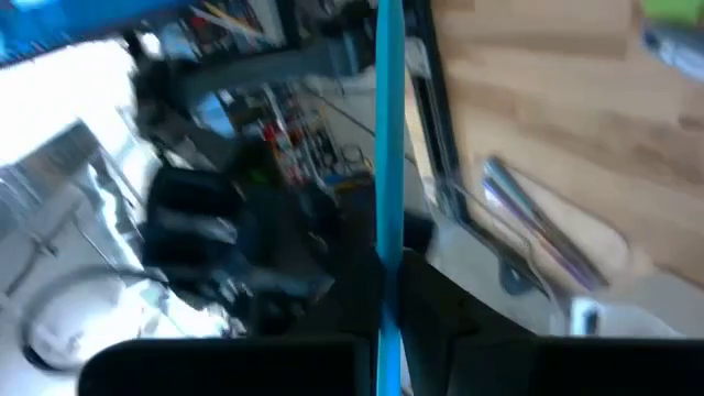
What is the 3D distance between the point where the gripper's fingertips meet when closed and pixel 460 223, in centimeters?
58.3

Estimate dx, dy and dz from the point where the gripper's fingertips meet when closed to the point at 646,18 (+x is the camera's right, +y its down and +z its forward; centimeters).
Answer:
(19.4, -14.8, 13.8)

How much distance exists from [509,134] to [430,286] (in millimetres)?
423

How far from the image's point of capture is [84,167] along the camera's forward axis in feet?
10.11

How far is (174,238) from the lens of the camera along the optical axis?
0.679 ft

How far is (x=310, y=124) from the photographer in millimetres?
5467

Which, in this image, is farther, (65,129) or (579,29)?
(65,129)

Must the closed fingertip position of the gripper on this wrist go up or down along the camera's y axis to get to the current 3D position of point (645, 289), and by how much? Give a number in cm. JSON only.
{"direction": "down", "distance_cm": 5.9}

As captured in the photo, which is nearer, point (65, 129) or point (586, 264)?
point (586, 264)

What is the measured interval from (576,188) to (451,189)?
269mm

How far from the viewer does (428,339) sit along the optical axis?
70mm

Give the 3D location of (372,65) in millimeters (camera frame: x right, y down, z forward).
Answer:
(24, -188, 493)

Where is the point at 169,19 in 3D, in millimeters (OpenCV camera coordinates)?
(-349, -343, 664)

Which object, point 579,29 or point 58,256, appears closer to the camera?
point 579,29

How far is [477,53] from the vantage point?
0.43 metres

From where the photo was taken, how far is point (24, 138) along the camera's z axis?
106.45 inches

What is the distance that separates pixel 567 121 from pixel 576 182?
0.226 feet

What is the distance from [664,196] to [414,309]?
32.7 cm

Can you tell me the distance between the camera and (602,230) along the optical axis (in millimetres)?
375

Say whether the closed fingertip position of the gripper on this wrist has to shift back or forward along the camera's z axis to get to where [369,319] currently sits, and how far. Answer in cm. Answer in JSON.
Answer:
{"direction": "back", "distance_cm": 4.5}

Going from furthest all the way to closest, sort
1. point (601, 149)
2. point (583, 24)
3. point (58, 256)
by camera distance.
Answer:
point (58, 256), point (601, 149), point (583, 24)

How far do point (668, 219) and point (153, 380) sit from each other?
1.282 feet

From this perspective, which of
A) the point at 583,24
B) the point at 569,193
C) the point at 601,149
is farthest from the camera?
the point at 569,193

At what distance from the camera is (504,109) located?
435 millimetres

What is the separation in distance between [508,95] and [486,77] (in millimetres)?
40

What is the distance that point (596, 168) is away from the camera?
13.65 inches

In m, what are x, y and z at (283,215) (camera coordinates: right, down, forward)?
(-0.042, 0.008, 0.208)
